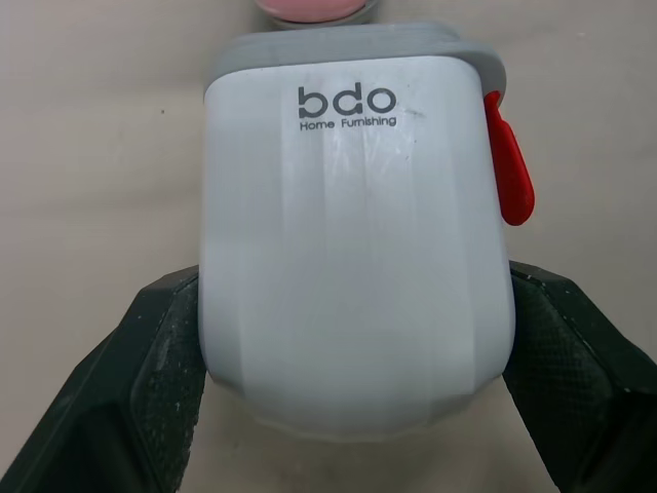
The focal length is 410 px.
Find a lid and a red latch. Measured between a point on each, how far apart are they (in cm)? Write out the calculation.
Lid: pixel (347, 43), depth ~ 8.4 cm
Red latch: pixel (514, 185), depth ~ 8.8 cm
Offset across the image ~ 4.7 cm
Depth offset = 8.8 - 8.4 = 0.4 cm
Total distance = sqrt(offset across the image**2 + depth offset**2) = sqrt(4.7**2 + 0.4**2) = 4.7 cm
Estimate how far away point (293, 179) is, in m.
0.076
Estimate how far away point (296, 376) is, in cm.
6.8
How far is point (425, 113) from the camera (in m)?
0.079
